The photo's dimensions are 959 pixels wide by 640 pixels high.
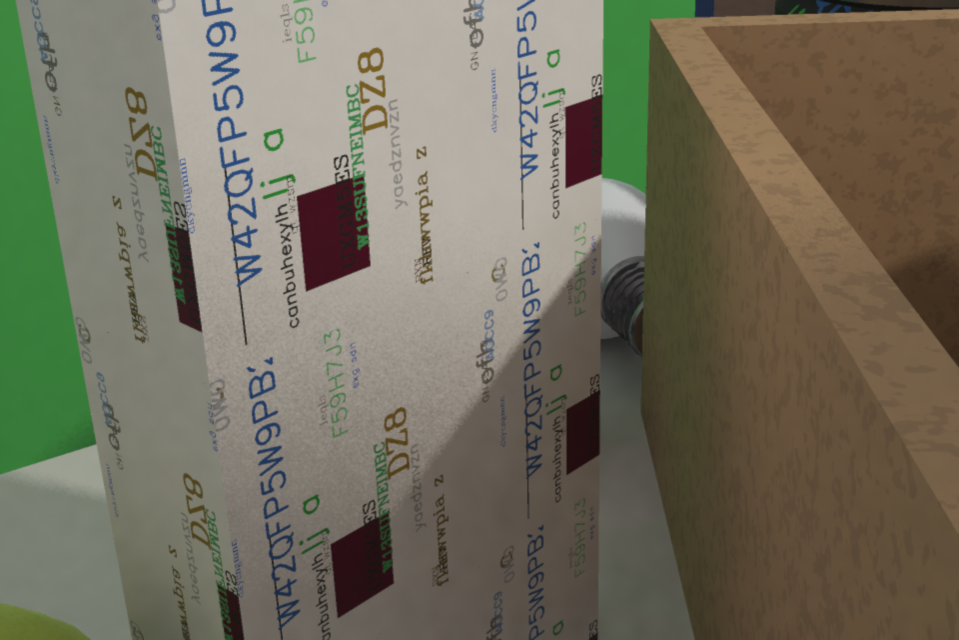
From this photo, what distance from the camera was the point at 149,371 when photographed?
0.198 m

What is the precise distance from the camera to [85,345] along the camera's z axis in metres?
0.211

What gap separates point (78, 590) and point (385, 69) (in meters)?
0.183

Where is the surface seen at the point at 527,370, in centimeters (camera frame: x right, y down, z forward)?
(0.9, 1.0, 24.2)

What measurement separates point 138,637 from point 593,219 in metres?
0.116

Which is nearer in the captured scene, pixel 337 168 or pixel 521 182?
pixel 337 168

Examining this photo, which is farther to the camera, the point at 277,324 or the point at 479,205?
the point at 479,205

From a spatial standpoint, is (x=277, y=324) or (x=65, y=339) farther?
(x=65, y=339)

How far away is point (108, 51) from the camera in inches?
6.92

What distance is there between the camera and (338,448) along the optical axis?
8.26 inches

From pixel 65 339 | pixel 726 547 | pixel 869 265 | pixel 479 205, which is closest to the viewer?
pixel 869 265

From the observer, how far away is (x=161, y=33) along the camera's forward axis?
0.165 meters

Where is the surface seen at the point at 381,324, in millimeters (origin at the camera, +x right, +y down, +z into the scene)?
(-16, 1, 209)

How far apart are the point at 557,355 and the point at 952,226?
0.160m

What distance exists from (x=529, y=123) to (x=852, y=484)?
0.094m

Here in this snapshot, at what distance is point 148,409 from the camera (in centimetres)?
20.3

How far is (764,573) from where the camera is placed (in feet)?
0.694

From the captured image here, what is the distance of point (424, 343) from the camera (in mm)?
218

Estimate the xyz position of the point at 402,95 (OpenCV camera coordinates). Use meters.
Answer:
(-0.012, -0.035, 0.199)

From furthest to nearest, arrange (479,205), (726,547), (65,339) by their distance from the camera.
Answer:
(65,339) → (726,547) → (479,205)

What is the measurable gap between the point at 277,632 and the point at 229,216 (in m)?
0.073

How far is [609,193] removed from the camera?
1.361 feet

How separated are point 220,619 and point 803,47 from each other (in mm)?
214
